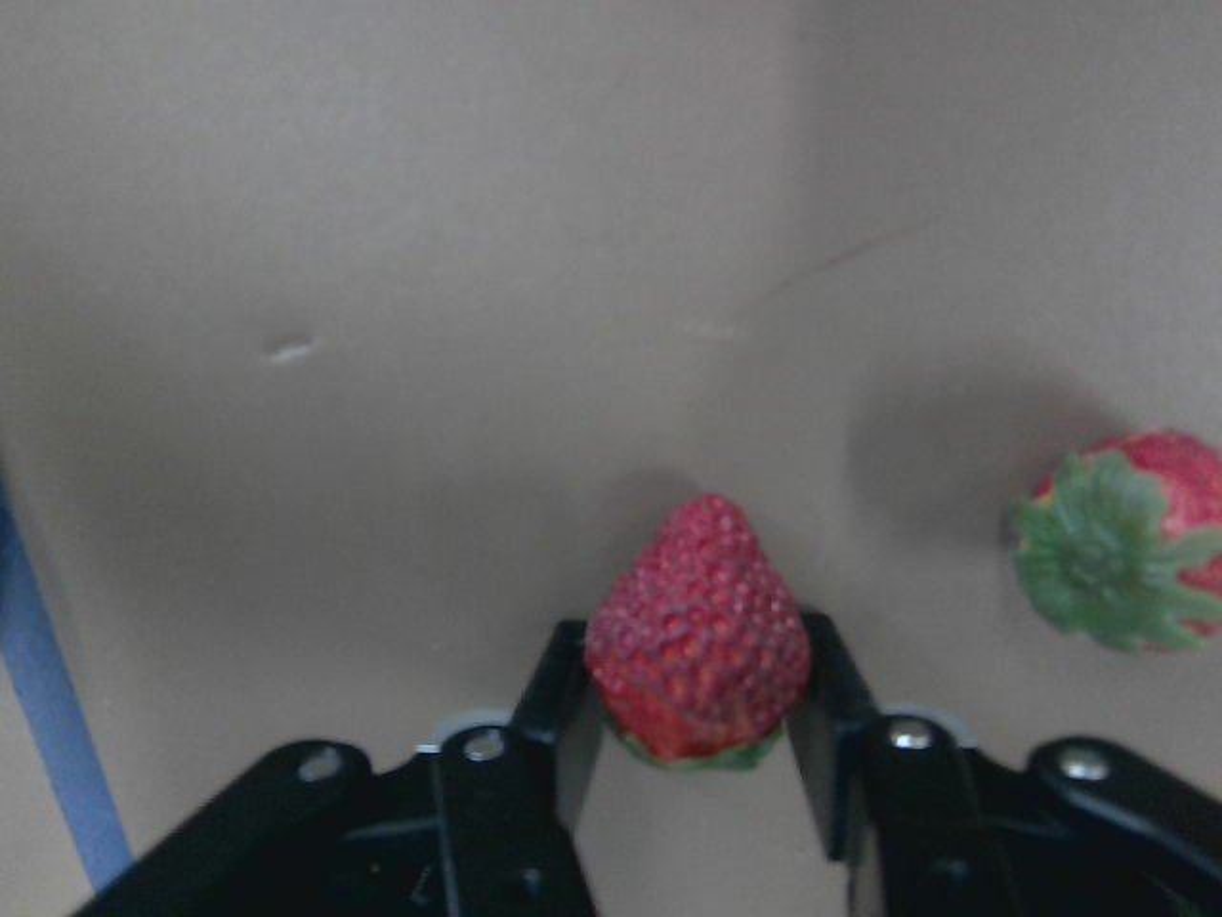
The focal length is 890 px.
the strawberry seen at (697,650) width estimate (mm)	31
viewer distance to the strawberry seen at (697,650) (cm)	12
